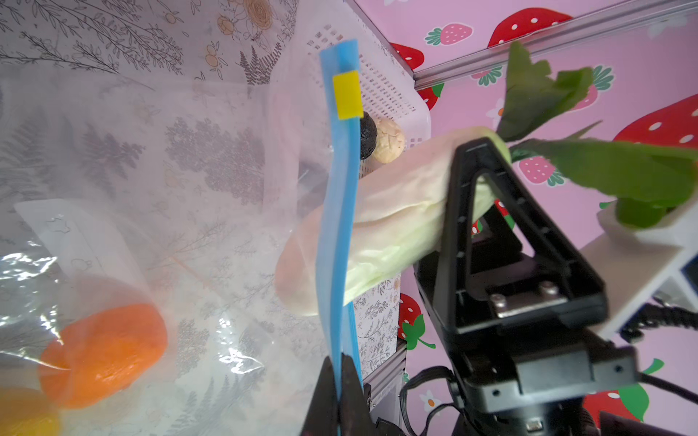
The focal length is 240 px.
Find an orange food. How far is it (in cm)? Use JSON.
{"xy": [115, 342], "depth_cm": 20.9}
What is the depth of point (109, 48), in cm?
20.7
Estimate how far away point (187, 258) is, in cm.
26.6
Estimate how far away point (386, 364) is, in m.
0.65
